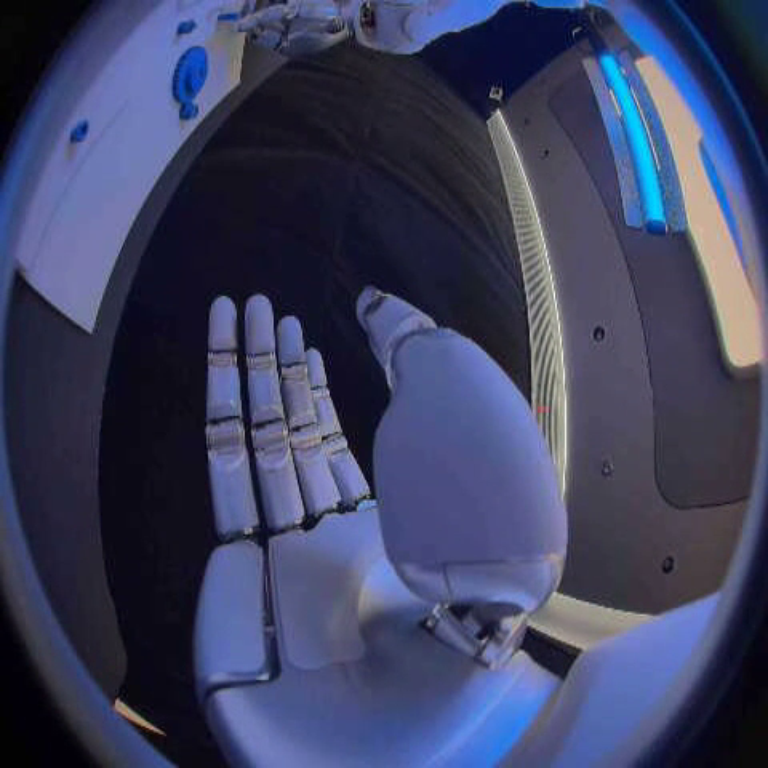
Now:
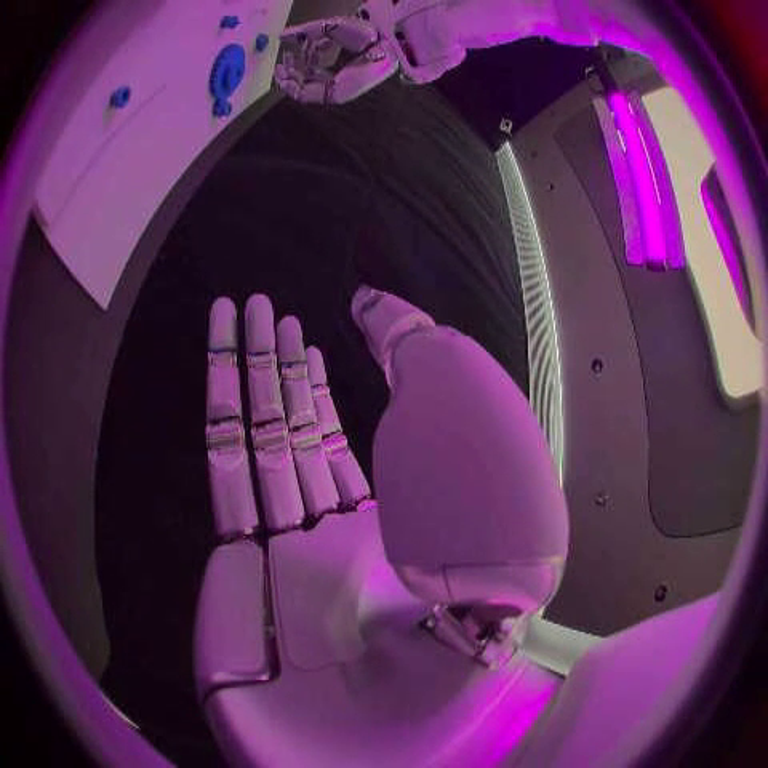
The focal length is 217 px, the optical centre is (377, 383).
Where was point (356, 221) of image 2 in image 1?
[343, 204]
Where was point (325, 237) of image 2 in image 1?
[313, 224]
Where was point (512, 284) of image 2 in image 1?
[510, 254]
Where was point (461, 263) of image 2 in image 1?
[456, 236]
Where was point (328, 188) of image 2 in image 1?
[313, 173]
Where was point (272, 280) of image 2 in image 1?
[263, 278]
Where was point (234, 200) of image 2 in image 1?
[217, 199]
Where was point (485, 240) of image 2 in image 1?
[480, 212]
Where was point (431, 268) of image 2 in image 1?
[424, 244]
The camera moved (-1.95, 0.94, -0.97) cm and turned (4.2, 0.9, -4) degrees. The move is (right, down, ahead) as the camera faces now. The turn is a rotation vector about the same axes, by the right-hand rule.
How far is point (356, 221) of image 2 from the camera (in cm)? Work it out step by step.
Match in image 1: (343, 204)
Lens distortion: too large to triangulate
Depth by eye ≈ 76.3 cm
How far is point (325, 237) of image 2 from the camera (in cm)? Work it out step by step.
Match in image 1: (313, 224)
Lens distortion: too large to triangulate
Depth by eye ≈ 69.3 cm
